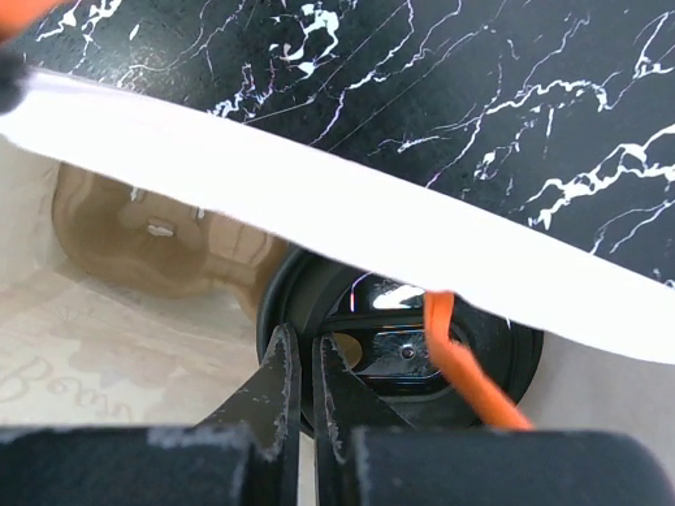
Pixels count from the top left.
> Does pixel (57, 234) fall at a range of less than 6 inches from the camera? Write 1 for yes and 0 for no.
0
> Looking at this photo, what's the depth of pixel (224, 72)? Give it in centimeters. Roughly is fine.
32 centimeters.
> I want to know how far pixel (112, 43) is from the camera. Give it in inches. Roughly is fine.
12 inches.
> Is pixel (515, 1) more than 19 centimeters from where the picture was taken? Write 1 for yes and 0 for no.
1
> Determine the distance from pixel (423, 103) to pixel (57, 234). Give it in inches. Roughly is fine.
9 inches.
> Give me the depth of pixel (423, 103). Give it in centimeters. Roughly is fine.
33 centimeters.
